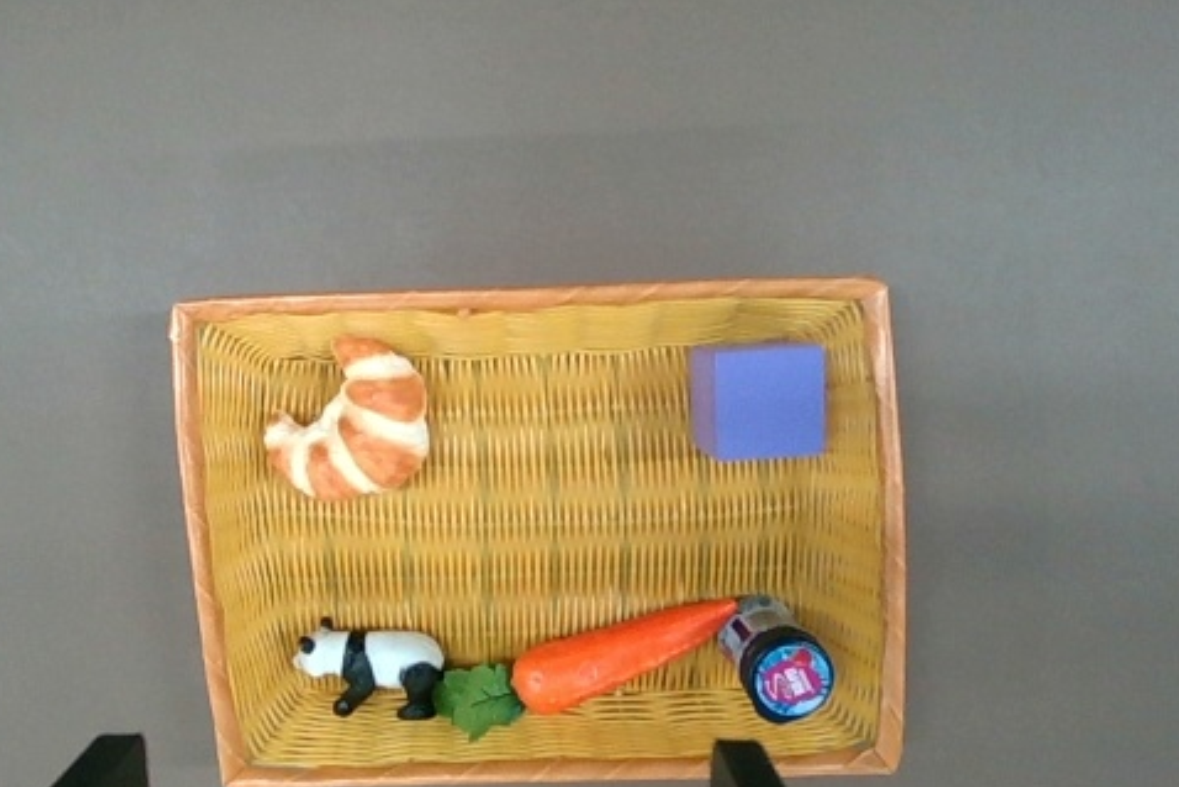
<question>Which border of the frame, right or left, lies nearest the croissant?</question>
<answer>left</answer>
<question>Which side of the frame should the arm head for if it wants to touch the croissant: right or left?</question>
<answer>left</answer>
